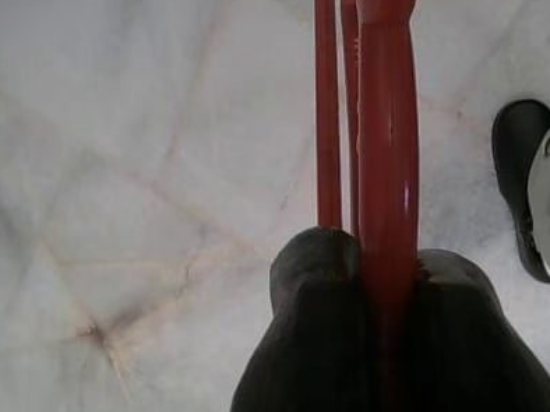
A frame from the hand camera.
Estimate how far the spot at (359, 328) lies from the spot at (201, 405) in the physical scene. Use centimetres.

73.0 cm

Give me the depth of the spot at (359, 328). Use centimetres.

6.7 cm

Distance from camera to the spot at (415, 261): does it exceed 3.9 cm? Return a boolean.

true

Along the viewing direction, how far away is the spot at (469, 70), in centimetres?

58.4 cm

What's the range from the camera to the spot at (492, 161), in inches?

23.5 in

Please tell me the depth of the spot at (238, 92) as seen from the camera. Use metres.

0.645 m

